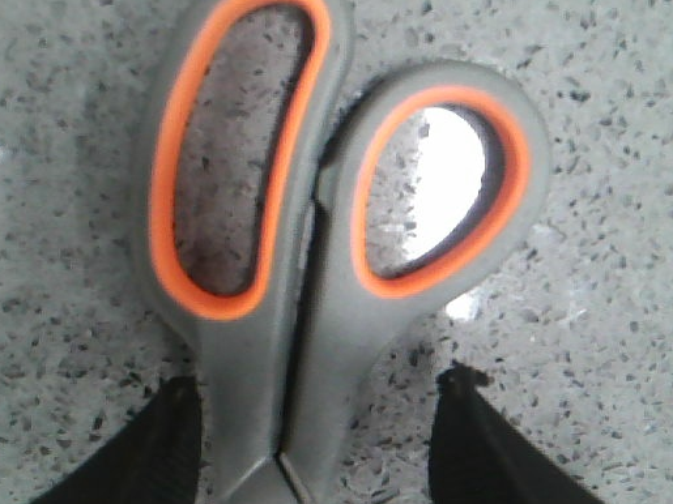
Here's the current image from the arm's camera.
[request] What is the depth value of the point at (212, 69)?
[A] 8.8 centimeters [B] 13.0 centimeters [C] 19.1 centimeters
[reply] B
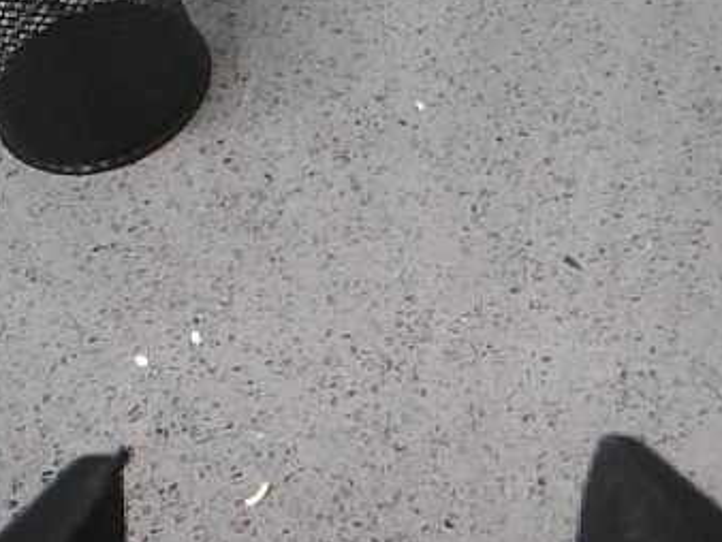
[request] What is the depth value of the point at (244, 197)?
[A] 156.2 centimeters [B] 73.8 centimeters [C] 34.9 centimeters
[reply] C
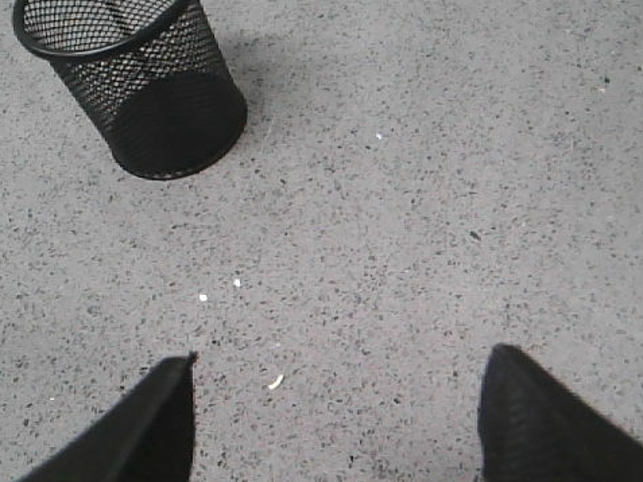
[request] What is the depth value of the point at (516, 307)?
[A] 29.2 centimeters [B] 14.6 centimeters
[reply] A
